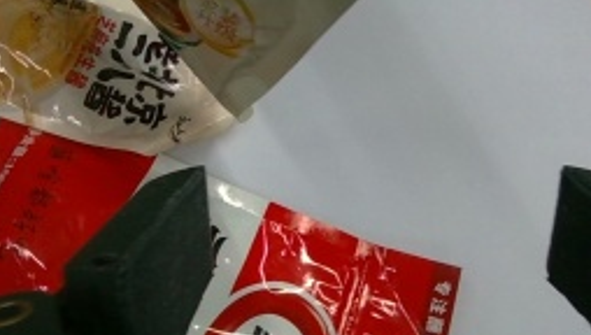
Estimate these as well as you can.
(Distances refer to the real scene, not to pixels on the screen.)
How far from point (338, 131) is point (259, 150)? A rough figure will do.

About 5cm

Determine whether point (338, 131) is located at a distance greater than 55cm from the camera. Answer yes or no.

No

What's the camera's distance to point (129, 22)? A rough figure will do.

About 27cm

What depth would a depth sensor at the camera report for point (540, 331)? A rough figure will do.

About 27cm

nearer the camera? point (571, 252) or point (396, 105)

Point (571, 252)

From this vantage point, how far off is point (259, 150)? A rough figure will do.

About 26cm

Point (575, 182) is less than 20cm from camera, true? Answer yes or no.

Yes

